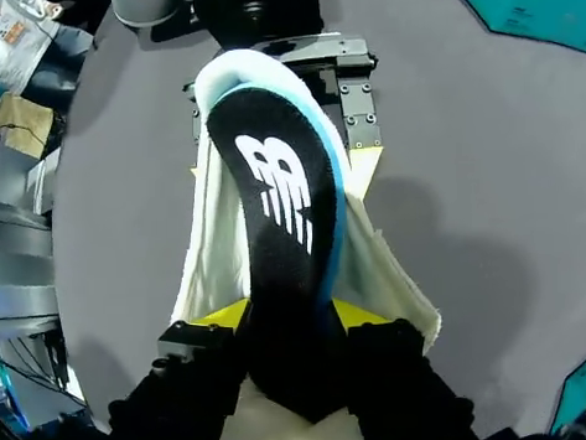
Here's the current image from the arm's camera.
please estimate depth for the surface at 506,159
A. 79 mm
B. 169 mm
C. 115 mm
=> B.
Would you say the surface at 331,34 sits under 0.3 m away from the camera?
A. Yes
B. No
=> A.
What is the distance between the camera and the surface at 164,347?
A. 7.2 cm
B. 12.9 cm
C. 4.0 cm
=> A.
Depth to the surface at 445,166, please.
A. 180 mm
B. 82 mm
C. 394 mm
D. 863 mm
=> A.
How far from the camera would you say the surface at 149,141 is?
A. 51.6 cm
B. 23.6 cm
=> B.
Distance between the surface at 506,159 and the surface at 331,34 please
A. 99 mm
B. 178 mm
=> B.
